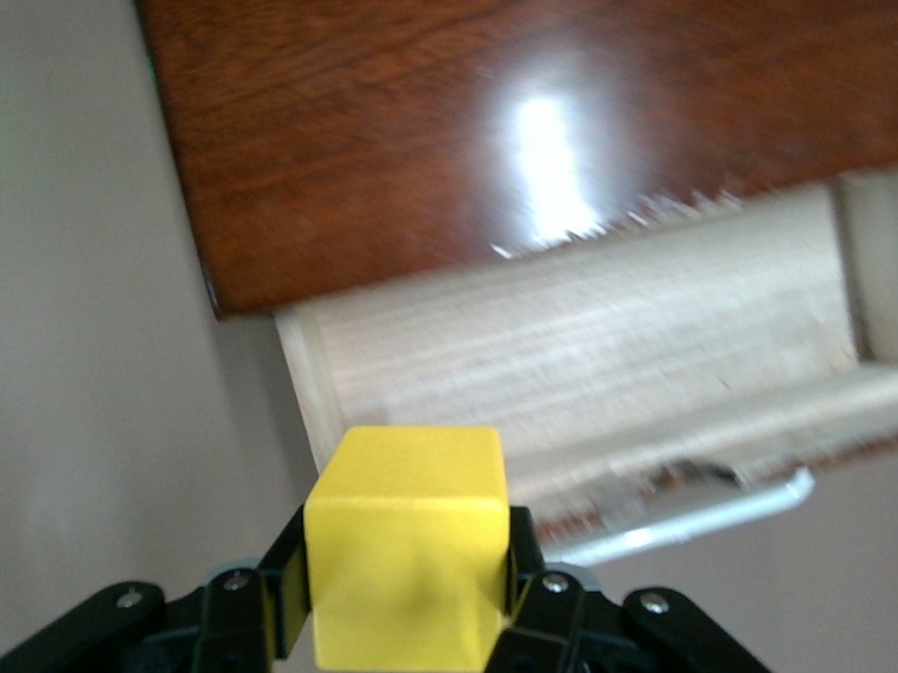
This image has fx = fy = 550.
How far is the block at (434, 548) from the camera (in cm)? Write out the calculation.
Real span ≈ 4.9 cm
Edges: (307, 548), (508, 548)
Apparent span = 508 - 307 = 201 px
Depth = focal length * real span / apparent span = 550 * 4.9 / 201 = 13.4 cm
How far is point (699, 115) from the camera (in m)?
0.21
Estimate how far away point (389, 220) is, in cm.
20.3
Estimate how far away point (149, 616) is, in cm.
10.3
